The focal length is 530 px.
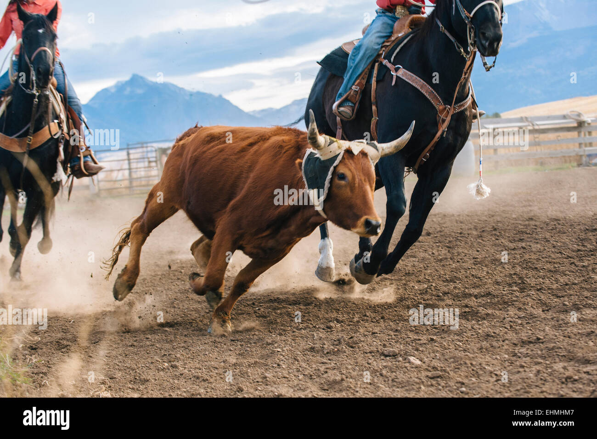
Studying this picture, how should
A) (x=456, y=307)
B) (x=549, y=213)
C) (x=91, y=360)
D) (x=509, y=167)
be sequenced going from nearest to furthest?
(x=91, y=360) → (x=456, y=307) → (x=549, y=213) → (x=509, y=167)

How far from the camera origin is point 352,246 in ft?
23.9

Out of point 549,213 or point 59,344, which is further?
point 549,213

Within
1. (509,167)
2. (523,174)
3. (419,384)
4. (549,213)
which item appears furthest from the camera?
(509,167)

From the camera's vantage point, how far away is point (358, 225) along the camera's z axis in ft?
10.6

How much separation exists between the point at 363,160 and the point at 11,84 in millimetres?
4537

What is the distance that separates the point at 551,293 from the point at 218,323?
2720mm

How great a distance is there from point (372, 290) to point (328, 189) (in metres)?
2.04

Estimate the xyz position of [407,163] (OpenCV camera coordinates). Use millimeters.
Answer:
(946, -482, 4594)

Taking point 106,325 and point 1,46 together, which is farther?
point 1,46

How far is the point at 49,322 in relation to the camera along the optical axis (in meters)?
4.66

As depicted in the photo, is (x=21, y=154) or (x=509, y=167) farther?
(x=509, y=167)

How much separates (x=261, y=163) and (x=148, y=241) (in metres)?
5.18

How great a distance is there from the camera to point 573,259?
523cm

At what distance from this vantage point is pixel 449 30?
424 centimetres

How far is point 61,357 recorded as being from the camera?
3689 mm

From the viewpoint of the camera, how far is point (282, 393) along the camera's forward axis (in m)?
2.91

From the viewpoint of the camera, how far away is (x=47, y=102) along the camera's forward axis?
5.84 meters

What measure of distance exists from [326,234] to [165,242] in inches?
145

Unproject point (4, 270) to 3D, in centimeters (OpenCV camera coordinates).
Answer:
(-357, 62, 643)

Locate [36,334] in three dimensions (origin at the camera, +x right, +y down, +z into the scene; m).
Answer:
(-2.13, 0.94, 4.31)

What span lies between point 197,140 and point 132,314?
1.68 m

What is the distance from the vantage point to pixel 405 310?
4.40 metres
